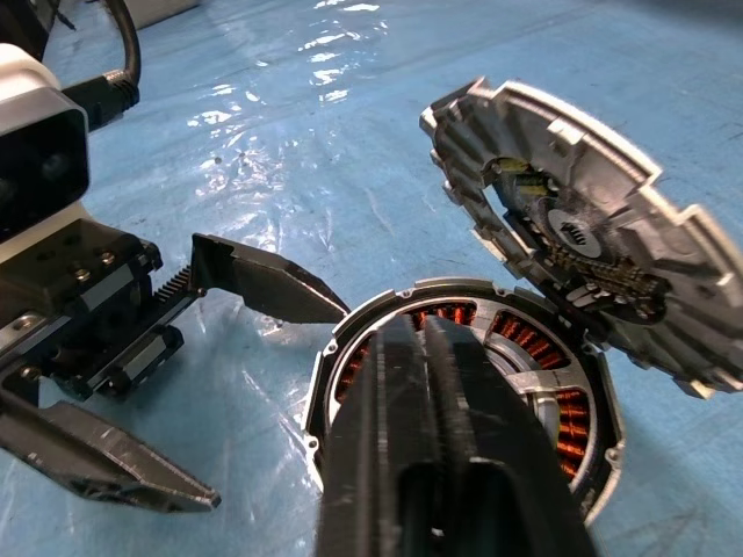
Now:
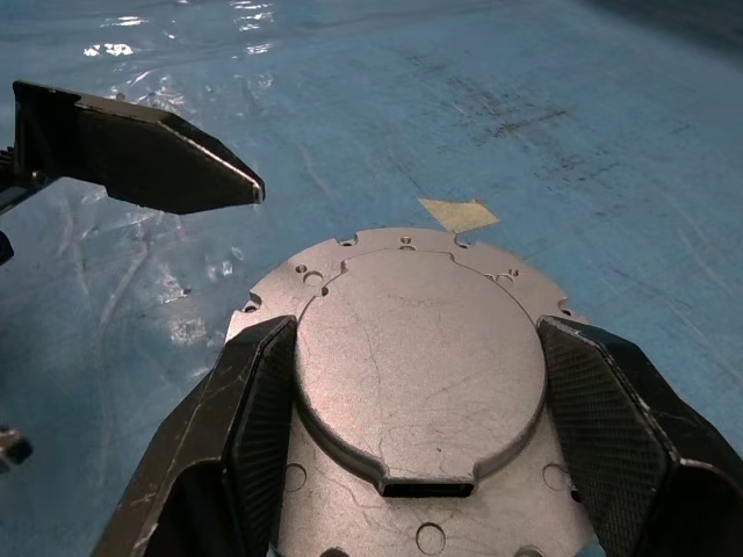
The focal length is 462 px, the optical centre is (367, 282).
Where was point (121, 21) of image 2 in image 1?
[215, 91]
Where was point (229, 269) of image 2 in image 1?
hidden
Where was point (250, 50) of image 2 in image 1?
[321, 103]
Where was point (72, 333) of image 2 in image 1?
[197, 362]
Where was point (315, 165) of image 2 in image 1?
[379, 206]
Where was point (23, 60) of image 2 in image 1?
[144, 138]
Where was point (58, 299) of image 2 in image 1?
[185, 336]
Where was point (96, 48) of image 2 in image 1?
[197, 118]
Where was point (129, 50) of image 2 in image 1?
[222, 117]
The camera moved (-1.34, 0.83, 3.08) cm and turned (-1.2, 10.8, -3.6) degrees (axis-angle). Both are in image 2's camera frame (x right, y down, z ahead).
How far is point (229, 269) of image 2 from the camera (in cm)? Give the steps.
Same point in image 1: hidden, so can't triangulate
Estimated depth ≈ 17.9 cm
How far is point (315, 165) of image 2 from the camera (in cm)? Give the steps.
Same point in image 1: (379, 206)
Lens distortion: small
Corrected for the turn = (379, 206) rotated by (1.2, -10.8, 3.6) degrees = (296, 193)
Parallax in y = 193 − 165 = 28 px
Pixels from centre = 193 − 282 = -89 px
Depth = (focal length × move down − pixels from centre × move ahead) / parallax = (462 × 0.83 − (-89) × 3.08) / 28 = (383.46 − (-274.12)) / 28 = 657.58 / 28 = 23.5 cm
